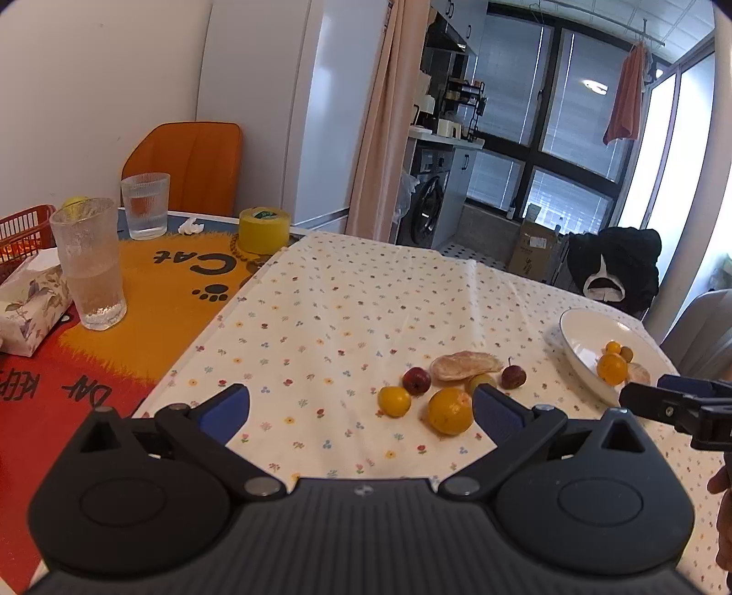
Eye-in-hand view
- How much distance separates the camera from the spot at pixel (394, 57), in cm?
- I'd say 99.7 centimetres.
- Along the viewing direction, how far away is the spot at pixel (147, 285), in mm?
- Around 368 millimetres.
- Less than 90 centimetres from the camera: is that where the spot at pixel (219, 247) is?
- Yes
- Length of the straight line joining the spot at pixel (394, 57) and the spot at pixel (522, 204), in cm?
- It's about 196.7 centimetres.
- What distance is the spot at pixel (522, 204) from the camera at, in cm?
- The camera is 253.9 centimetres from the spot at pixel (522, 204).
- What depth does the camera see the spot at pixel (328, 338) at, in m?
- The camera is 0.335 metres from the spot at pixel (328, 338).
